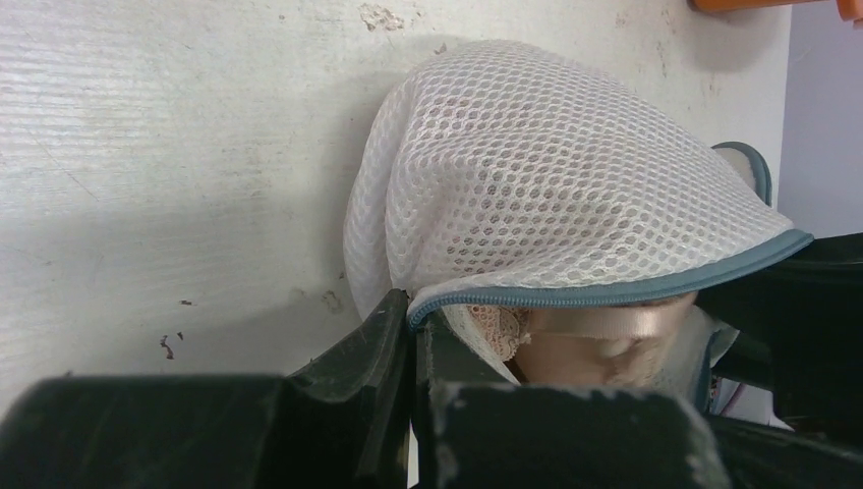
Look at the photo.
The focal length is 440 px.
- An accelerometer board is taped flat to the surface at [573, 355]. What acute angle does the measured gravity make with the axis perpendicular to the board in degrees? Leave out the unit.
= 55
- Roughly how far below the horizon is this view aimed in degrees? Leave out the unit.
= 50
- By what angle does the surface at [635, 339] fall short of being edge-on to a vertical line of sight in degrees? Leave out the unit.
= 33
